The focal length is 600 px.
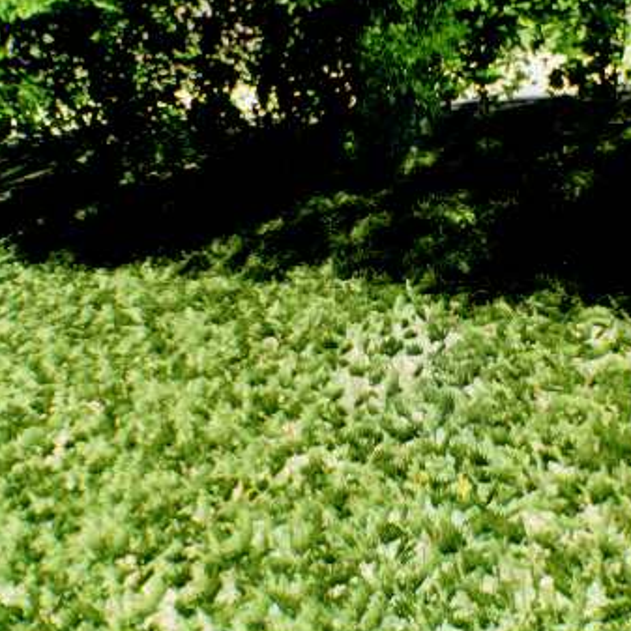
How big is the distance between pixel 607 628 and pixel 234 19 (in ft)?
13.7

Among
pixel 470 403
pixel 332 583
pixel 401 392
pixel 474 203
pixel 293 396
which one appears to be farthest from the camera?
pixel 474 203

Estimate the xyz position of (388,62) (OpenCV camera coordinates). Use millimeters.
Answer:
(517, -1777, 3982)

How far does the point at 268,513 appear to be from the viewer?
243 centimetres

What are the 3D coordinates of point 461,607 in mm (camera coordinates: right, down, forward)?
(468, 889, 1938)

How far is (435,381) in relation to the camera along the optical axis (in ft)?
8.55

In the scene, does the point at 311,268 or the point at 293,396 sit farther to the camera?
the point at 311,268

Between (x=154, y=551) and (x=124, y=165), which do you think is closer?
(x=154, y=551)

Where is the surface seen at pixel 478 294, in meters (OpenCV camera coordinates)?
(0.82, -0.11, 2.91)

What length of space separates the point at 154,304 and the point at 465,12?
18.9ft

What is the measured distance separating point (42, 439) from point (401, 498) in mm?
1940

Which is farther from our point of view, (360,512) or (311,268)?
(311,268)

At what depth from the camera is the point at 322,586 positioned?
2.10 meters

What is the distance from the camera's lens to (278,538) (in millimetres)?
2395

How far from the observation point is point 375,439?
2526mm

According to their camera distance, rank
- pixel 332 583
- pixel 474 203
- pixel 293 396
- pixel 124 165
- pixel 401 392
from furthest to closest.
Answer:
pixel 124 165, pixel 474 203, pixel 293 396, pixel 401 392, pixel 332 583

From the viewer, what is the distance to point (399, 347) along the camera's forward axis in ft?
9.49

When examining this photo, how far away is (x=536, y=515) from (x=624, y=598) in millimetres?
383

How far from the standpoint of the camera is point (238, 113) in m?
4.75

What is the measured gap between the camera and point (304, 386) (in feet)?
9.49

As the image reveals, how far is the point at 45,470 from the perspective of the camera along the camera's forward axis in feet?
10.2

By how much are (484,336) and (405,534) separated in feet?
3.34

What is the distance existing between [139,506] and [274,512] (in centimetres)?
63
